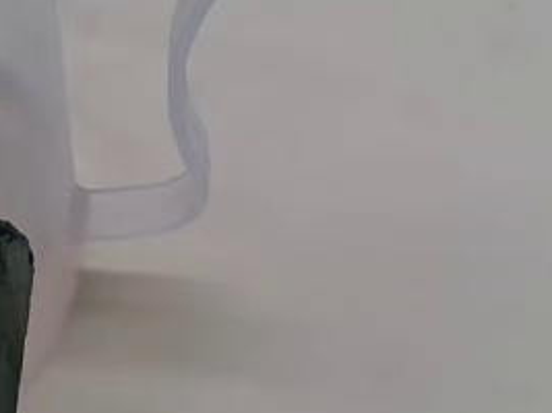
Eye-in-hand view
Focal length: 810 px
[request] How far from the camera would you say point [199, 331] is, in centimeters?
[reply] 17.3
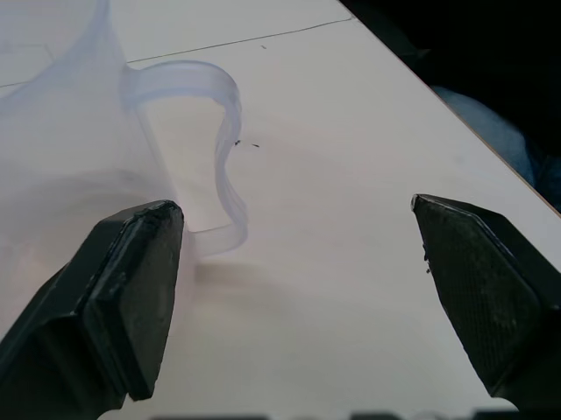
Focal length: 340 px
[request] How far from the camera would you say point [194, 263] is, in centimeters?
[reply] 15.9
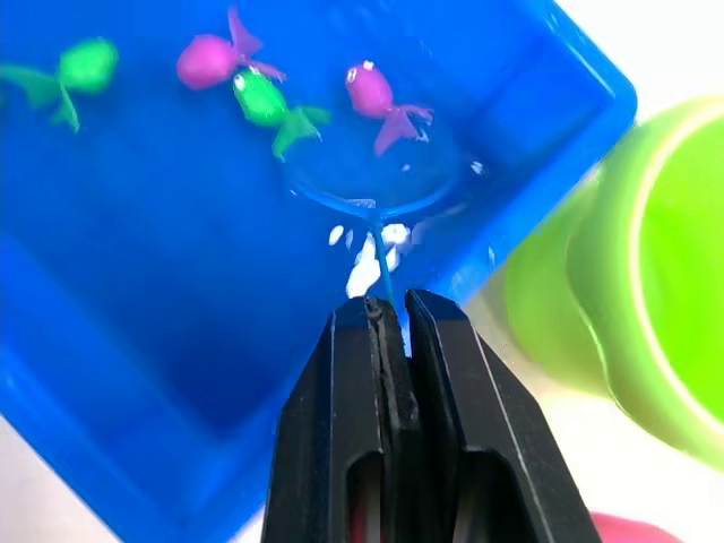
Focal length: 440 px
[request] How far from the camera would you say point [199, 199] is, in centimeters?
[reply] 17.9
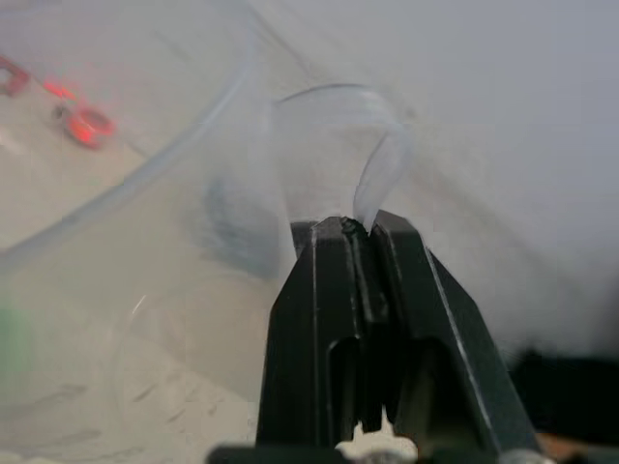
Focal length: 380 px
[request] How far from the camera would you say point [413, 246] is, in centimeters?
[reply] 7.1
